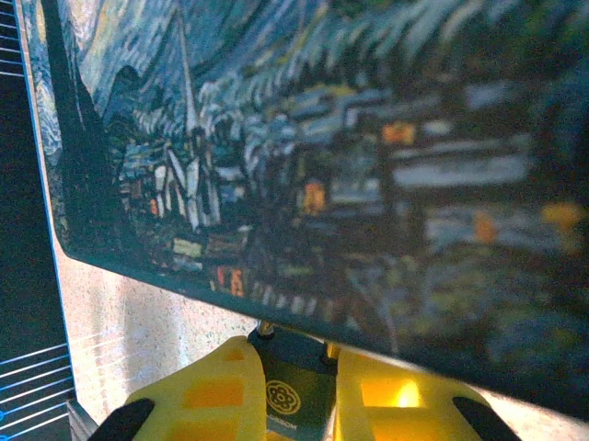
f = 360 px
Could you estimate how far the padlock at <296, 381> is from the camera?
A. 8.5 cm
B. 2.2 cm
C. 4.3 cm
A. 8.5 cm
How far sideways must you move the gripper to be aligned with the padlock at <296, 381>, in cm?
left by 0.1 cm
